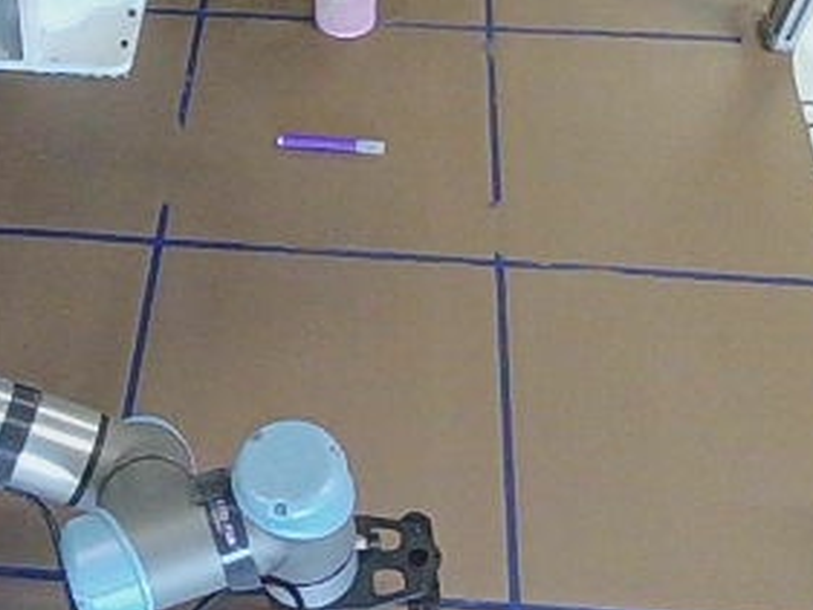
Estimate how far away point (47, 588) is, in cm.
102.0
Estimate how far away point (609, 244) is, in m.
1.25
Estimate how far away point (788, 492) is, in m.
1.07
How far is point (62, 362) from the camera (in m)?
1.16
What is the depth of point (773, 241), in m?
1.26
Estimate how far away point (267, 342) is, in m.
1.18
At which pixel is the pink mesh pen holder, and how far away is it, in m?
(348, 10), 1.439 m
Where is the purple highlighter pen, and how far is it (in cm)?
(360, 145), 133.6 cm
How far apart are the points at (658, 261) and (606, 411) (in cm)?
21.6
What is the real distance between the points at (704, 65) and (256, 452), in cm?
101.4
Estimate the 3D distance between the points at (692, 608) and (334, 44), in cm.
83.4
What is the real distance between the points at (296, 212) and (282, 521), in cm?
64.5
